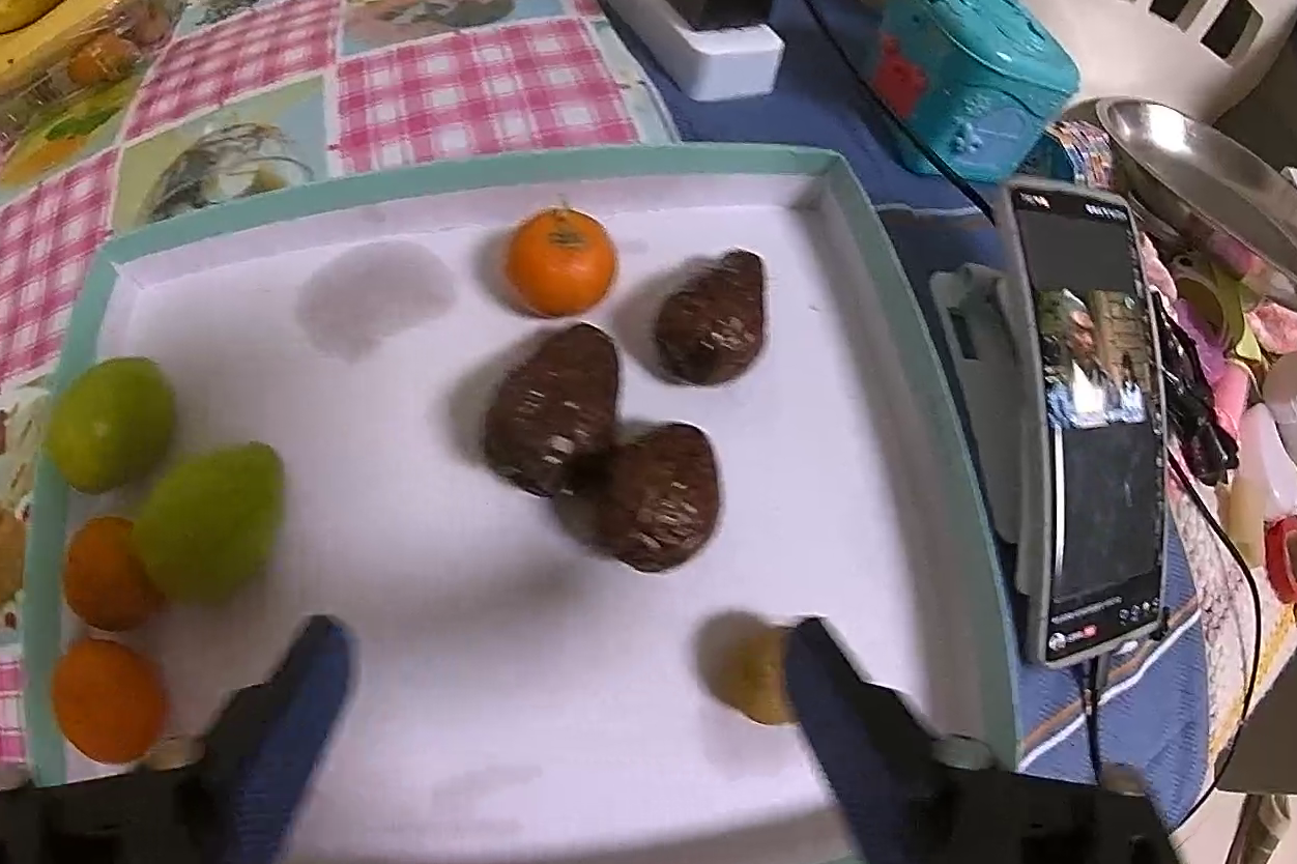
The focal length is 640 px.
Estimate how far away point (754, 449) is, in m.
0.19
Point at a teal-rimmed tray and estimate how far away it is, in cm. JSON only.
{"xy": [957, 469], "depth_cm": 16.0}
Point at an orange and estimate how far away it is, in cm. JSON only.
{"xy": [560, 260], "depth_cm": 17.9}
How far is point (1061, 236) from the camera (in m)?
0.15
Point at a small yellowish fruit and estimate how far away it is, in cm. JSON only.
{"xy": [745, 672], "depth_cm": 15.5}
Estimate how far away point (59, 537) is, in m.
0.16
